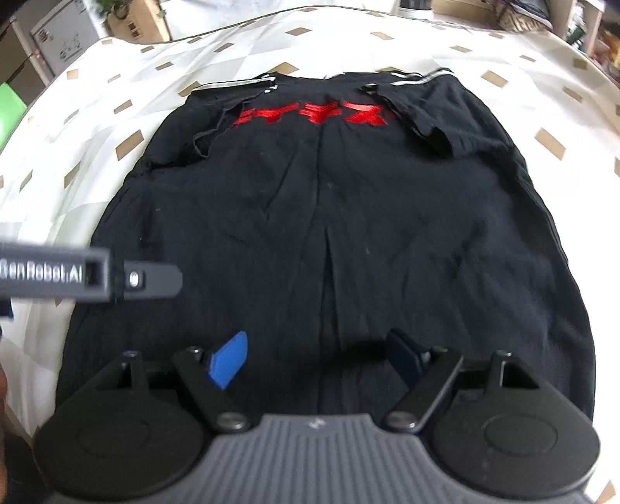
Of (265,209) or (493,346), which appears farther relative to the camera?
(265,209)

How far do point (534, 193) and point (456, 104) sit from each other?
131 mm

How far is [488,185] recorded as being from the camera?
20.0 centimetres

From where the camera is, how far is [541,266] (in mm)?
165

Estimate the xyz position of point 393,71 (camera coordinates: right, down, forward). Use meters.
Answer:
(0.111, -0.285, 0.337)

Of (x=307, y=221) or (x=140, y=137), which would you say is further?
(x=140, y=137)

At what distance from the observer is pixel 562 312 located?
0.489 ft

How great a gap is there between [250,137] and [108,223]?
0.159 meters

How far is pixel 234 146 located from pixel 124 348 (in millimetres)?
198

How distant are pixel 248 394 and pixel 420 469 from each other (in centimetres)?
13.6

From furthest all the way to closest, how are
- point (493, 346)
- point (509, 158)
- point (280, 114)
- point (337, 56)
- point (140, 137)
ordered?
point (337, 56), point (140, 137), point (280, 114), point (509, 158), point (493, 346)

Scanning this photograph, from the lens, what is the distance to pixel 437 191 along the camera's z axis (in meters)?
0.201

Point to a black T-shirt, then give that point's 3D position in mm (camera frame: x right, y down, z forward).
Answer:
[329, 216], at (9, -36, 201)

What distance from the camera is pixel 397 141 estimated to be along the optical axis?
226 mm

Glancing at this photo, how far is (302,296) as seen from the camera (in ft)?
0.591

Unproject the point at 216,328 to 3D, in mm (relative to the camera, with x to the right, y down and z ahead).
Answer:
(-65, 39, 176)

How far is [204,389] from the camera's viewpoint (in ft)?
0.223

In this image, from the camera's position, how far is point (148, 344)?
176 mm
